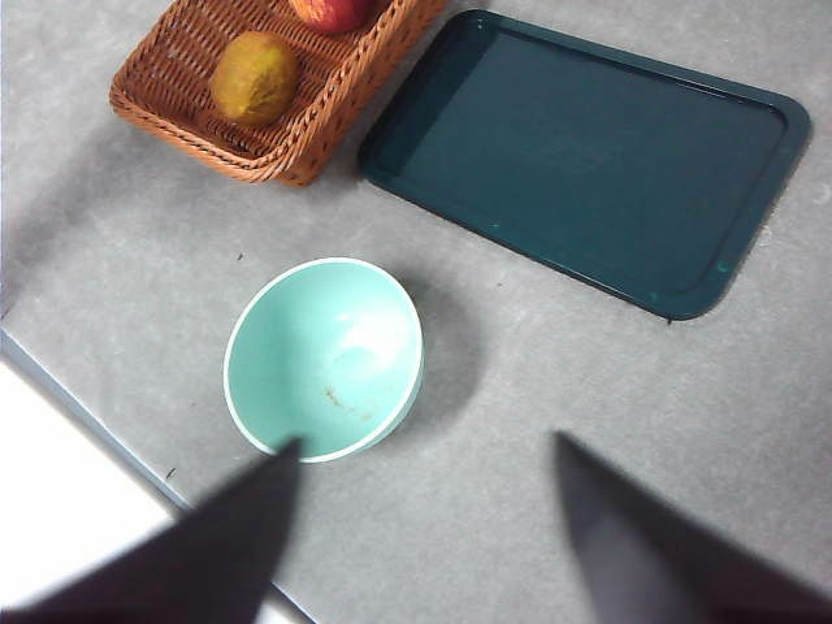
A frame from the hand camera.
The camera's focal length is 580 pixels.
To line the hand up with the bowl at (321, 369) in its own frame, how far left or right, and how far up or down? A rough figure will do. 70 millimeters left, 105 millimeters down
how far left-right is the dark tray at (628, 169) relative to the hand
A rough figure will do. 130 millimeters right
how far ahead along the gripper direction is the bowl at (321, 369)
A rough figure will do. 243 millimeters
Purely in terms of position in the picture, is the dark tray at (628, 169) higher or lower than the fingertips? higher
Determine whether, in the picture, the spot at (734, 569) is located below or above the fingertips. below
